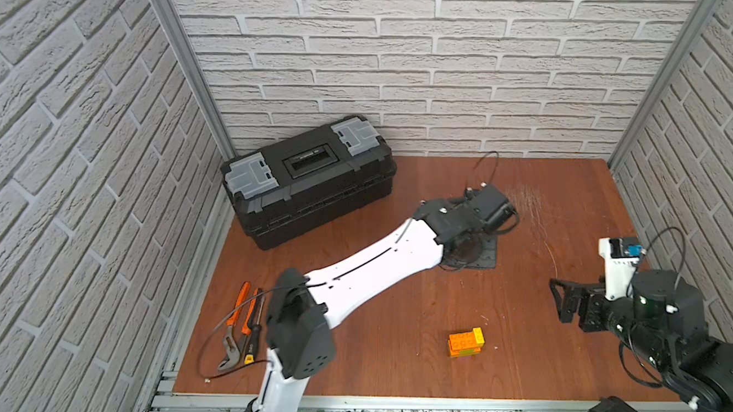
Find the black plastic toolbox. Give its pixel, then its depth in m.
(342, 170), 0.980 m
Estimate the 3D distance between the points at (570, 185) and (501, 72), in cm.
40.5
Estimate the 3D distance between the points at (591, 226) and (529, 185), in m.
0.20
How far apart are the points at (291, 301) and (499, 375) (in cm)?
53.3
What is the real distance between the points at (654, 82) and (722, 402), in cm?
86.5
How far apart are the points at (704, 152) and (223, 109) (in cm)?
121.3
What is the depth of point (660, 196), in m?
1.05
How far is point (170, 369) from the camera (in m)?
0.86
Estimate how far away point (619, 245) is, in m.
0.57
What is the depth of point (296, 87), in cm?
107.2
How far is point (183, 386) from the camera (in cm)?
82.2
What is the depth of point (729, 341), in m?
0.82
